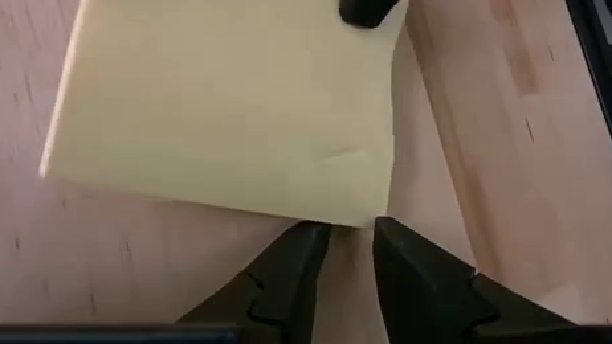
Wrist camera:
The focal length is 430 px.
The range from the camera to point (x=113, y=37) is 3.3 inches.
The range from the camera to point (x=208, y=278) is 3.7 inches.
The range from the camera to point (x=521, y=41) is 6.3 inches.
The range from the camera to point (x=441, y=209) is 5.0 inches.
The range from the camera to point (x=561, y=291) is 5.5 inches.
